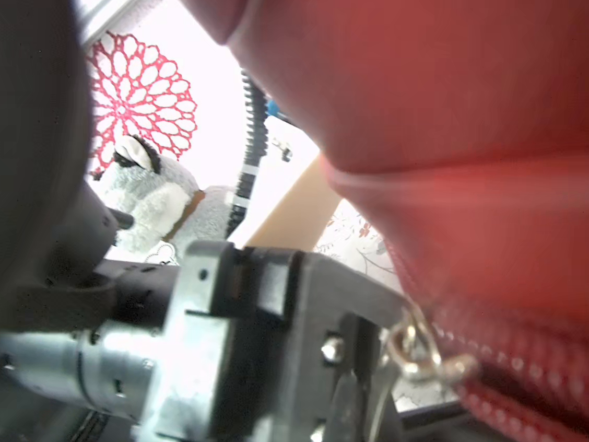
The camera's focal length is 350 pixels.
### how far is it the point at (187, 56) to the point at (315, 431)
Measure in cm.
~58.5cm

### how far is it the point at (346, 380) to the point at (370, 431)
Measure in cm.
~1.6cm

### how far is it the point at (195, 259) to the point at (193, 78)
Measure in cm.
~53.4cm

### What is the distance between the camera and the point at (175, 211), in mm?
~472mm

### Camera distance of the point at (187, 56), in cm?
~57.8cm

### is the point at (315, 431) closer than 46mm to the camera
No

